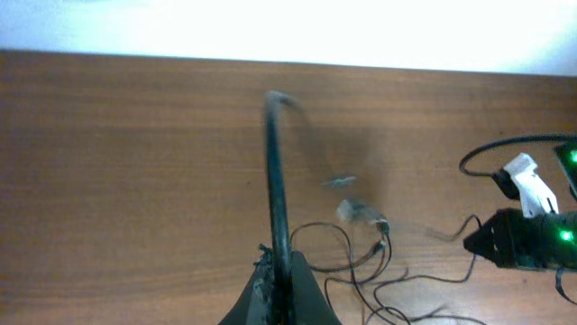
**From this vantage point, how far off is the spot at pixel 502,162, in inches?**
24.6 inches.

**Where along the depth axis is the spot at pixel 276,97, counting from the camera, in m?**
0.569 meters.

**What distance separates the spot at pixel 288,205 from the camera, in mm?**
509 millimeters.

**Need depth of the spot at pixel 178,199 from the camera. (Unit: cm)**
48.0 centimeters.

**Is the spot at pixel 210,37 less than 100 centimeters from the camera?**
Yes.

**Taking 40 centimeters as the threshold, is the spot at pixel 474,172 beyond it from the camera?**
Yes.

